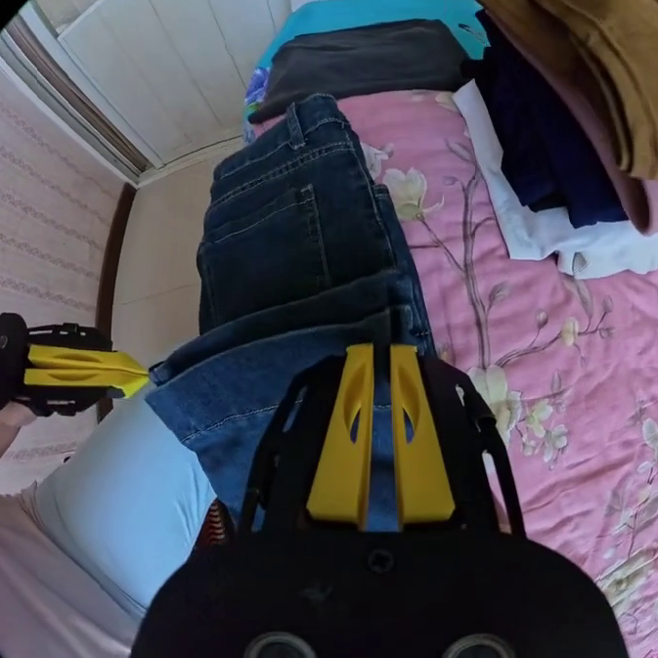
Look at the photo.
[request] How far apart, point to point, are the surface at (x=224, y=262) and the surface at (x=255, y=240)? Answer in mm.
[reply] roughly 40 mm
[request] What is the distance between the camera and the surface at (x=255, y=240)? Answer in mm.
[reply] roughly 247 mm
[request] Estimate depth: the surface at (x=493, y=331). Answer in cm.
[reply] roughly 20.9 cm
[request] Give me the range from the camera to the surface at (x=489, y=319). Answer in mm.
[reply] roughly 212 mm
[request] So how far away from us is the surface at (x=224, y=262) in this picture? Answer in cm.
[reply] roughly 25.8 cm
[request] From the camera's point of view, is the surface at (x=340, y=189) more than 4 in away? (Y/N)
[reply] Y
